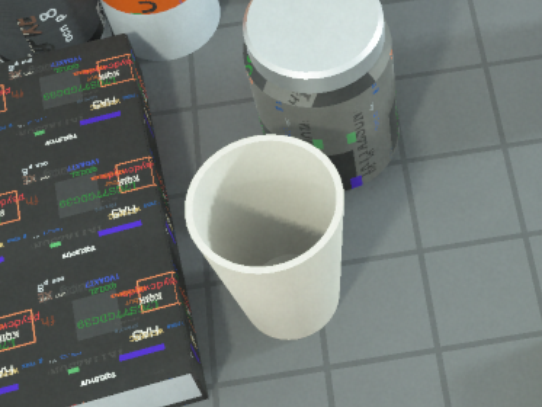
**Is the surface at [464, 250] less than 300 mm out from the lens?**
no

**Give the 3D distance separating the cup @ [271, 226] and the jar @ [324, 69]. No need to be exact.**
86 mm

**What's the distance to the surface at [300, 159] from the camera position? No need to be exact.**
500 mm

**How far into the scene is the jar @ [324, 69], counting from the camera? No need to be exact.**
498 mm

